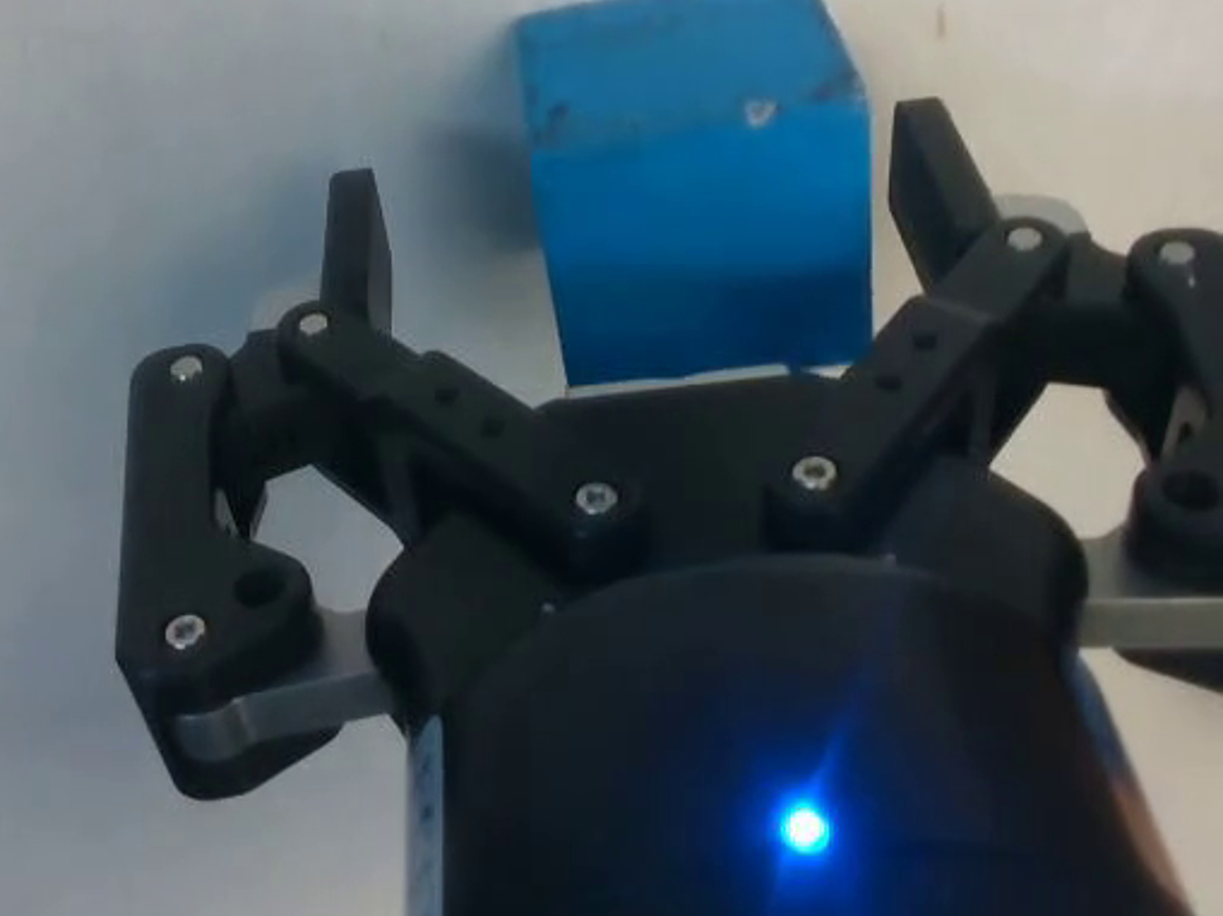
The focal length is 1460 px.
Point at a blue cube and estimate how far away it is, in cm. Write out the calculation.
Position in the image: (697, 169)
Edge pixels: (531, 197), (870, 158)
Span in the image = √((870 − 531)² + (197 − 158)²) = 341 px
True span ≈ 5.0 cm
Distance = focal length × true span ÷ span in the image = 1460 × 5.0 ÷ 341 = 21.4 cm
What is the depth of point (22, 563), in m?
0.34
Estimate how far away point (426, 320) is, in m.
0.29
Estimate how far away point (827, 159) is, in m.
0.21
